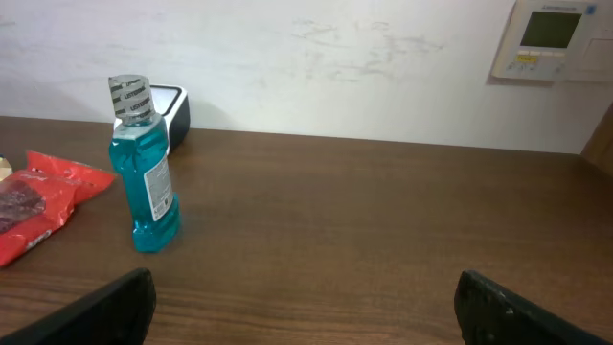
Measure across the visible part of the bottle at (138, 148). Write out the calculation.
True size: about 17.6 cm
Endpoints: (127, 75), (155, 251)
Apparent size = sqrt((155 - 127)^2 + (251 - 75)^2) = 178 px
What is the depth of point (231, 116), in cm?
62.3
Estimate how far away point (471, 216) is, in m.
0.426
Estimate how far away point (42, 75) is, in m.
0.589
